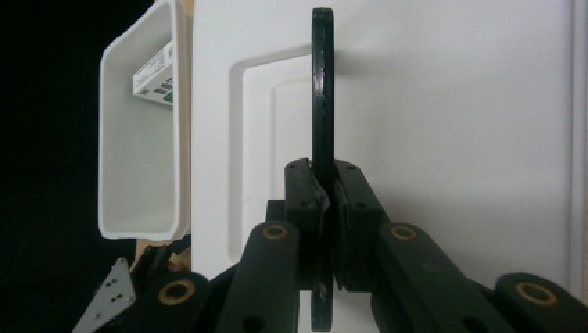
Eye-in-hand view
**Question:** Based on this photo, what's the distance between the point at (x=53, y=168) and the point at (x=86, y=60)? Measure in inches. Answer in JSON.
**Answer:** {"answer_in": 15.6}

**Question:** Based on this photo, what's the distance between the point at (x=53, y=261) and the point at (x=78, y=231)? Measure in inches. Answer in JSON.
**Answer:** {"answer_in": 4.4}

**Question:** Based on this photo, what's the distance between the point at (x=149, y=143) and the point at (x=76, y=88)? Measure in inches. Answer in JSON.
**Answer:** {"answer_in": 34.4}

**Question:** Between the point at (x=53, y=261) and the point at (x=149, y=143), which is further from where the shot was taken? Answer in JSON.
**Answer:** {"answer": "point at (x=53, y=261)"}

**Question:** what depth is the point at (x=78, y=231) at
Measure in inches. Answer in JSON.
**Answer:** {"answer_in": 40.3}

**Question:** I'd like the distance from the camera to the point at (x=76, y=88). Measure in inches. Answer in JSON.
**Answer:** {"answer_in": 41.2}

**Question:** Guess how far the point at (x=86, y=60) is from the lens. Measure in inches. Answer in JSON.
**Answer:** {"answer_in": 41.8}

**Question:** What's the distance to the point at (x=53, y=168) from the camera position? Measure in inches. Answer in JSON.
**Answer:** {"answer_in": 39.4}

